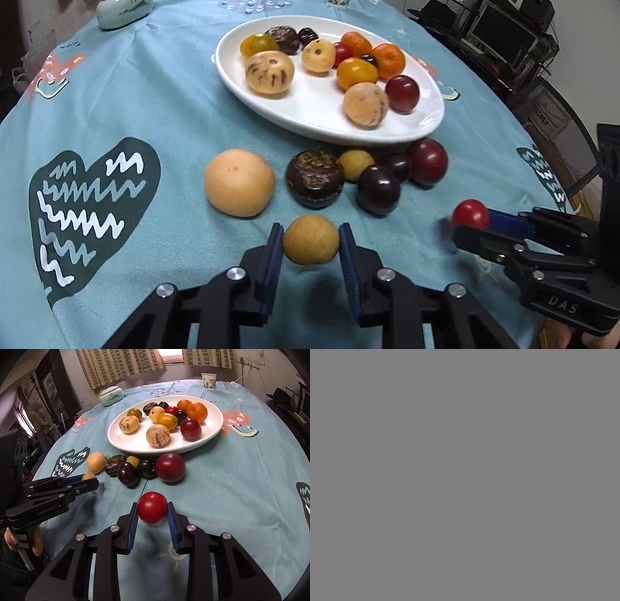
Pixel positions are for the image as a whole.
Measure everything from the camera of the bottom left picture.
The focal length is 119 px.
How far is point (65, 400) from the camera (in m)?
1.031
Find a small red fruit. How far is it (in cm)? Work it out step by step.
Pixel: (152, 507)
Edges: (152, 523), (153, 491)
Apparent size = sqrt((153 - 152)**2 + (523 - 491)**2) = 32 px
Real size ~ 3.1 cm
Distance from the camera = focal length * real size / apparent size = 119 * 3.1 / 32 = 11.5 cm
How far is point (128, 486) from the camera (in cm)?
17.8
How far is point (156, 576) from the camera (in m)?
0.095
